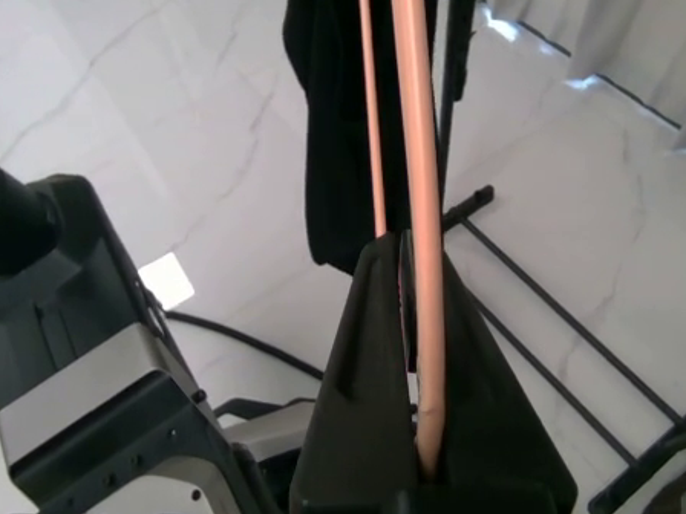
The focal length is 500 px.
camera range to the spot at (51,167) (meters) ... 1.6
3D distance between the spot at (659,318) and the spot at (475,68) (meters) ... 1.0
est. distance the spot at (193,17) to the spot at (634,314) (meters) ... 1.8
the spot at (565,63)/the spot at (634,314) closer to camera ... spot at (634,314)
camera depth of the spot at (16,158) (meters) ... 1.6
